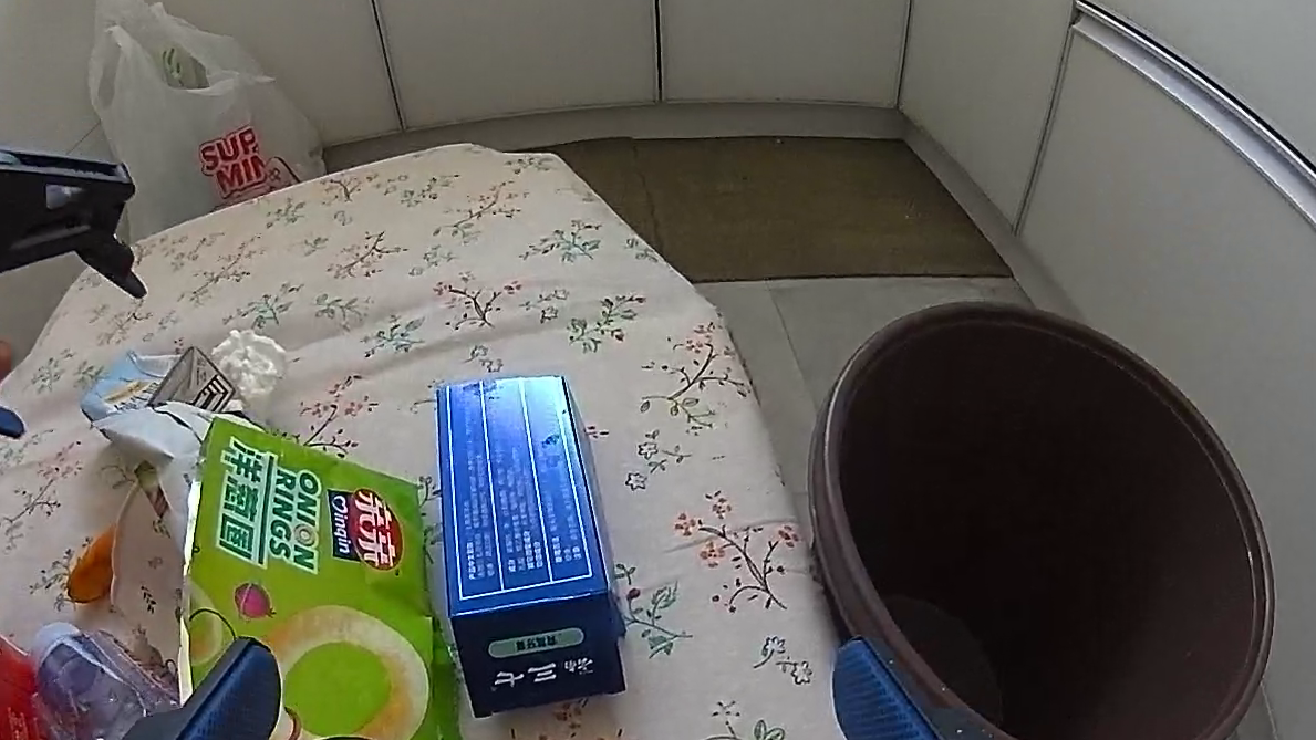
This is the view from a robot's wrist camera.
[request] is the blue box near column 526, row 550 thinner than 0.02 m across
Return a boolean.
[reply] False
